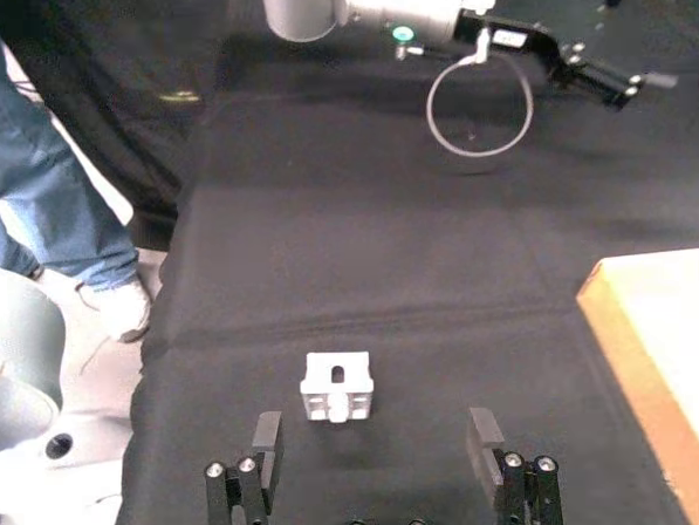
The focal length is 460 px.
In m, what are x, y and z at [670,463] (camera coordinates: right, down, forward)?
(0.164, 0.103, 0.237)

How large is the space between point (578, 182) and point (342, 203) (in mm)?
196

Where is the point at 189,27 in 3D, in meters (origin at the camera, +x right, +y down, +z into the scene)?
(-0.283, -0.415, 0.803)

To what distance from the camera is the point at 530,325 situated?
0.296 m

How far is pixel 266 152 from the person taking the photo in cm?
39.5

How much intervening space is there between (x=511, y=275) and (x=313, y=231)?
144 millimetres

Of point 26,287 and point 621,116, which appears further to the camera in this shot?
point 621,116

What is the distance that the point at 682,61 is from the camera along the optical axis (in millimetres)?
500

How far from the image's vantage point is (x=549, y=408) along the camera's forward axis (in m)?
0.263

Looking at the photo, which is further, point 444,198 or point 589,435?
point 444,198

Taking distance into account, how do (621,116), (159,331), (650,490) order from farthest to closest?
(621,116) > (159,331) > (650,490)

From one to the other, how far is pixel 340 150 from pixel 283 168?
0.171 ft

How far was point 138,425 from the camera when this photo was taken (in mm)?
256

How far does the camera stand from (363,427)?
255 millimetres

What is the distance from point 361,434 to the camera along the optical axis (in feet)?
0.828

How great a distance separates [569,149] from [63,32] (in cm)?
84.5

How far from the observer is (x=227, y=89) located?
1.482 feet

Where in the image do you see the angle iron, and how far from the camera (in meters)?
(338, 387), 0.225 meters
